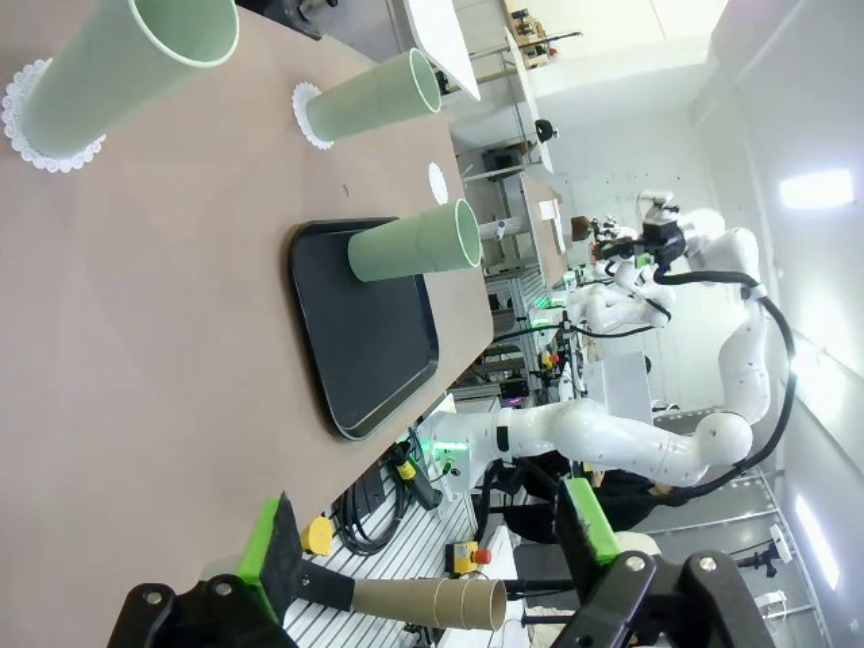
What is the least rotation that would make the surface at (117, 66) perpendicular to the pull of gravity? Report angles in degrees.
86
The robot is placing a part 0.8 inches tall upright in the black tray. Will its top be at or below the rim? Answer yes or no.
No
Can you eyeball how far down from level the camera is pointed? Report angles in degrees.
22
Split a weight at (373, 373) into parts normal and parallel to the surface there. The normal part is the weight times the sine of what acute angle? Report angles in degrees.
89
